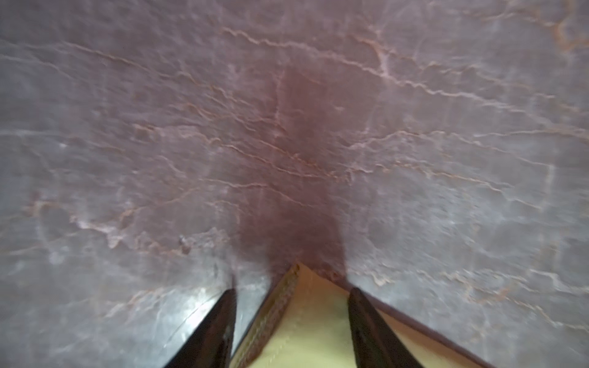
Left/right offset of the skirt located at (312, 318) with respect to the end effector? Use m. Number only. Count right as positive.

+0.009

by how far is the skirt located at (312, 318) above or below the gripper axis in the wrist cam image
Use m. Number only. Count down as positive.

+0.009

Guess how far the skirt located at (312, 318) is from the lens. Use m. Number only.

0.097

